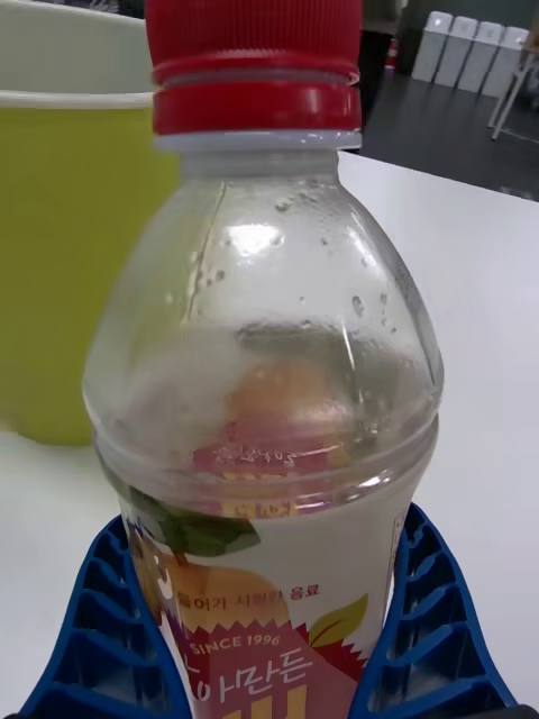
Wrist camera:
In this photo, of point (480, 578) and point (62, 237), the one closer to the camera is point (62, 237).
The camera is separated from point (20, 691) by 21 centimeters.
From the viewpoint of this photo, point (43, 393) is 26 centimeters away.
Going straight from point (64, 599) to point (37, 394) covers 12 centimeters.
